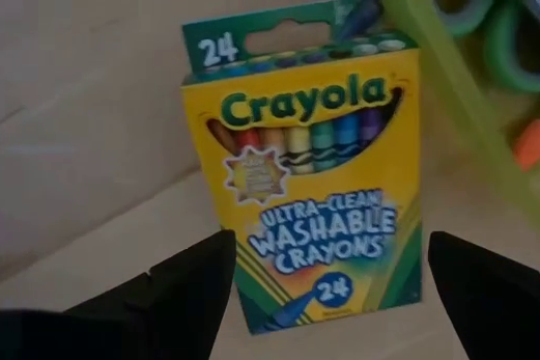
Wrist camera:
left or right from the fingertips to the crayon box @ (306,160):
left
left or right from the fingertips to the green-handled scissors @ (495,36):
right
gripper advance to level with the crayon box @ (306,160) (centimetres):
0.8
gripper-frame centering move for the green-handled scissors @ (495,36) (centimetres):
5.6 right, then 6.6 up
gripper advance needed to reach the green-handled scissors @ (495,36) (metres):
0.031
